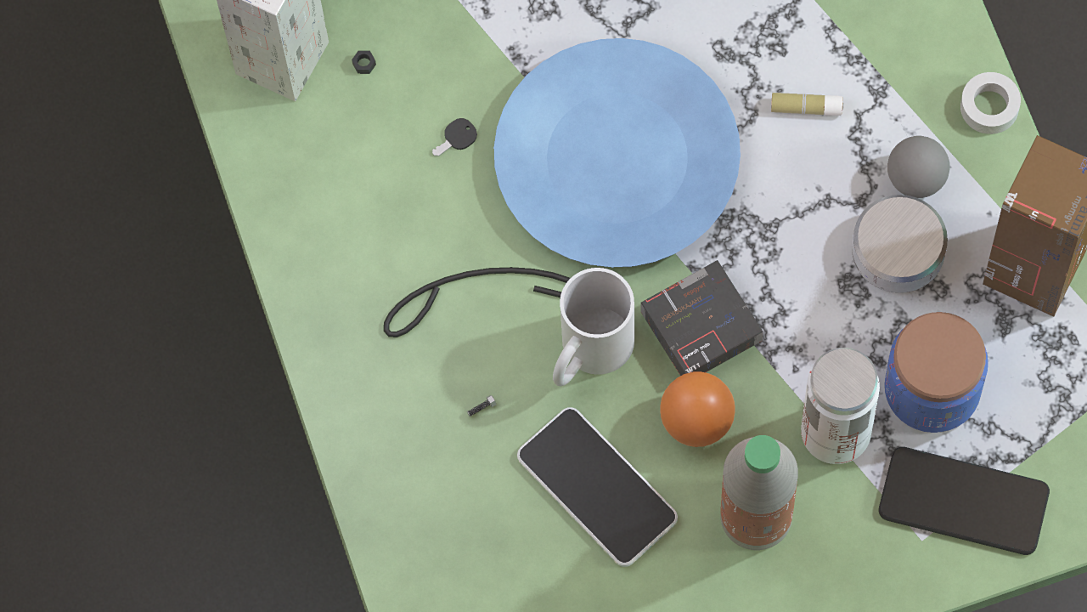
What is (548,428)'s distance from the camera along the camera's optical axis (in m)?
3.373

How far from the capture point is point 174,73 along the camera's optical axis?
423.0 centimetres

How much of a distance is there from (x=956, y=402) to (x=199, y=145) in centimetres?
119.8

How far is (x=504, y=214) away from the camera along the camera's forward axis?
3.452 meters

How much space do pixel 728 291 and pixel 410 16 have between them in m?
0.409

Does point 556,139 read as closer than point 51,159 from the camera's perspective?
Yes

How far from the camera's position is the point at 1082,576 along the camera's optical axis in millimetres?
4008

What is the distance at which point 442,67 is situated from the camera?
3.503m

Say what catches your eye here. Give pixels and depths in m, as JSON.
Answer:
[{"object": "box", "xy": [1041, 228], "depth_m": 3.233}, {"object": "bolt", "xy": [482, 405], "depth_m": 3.383}]

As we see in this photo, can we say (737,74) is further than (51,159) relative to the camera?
No

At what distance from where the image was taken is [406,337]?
3.414 m

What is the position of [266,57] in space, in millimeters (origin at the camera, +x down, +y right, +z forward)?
(-226, -252, 3421)

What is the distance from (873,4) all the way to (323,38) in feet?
1.683

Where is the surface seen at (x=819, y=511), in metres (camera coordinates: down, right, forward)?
(0.182, 0.245, 3.350)

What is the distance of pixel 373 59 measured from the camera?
11.470 feet

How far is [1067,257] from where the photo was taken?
10.709ft

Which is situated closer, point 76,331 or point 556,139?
point 556,139

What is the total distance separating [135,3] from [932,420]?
1.306 m
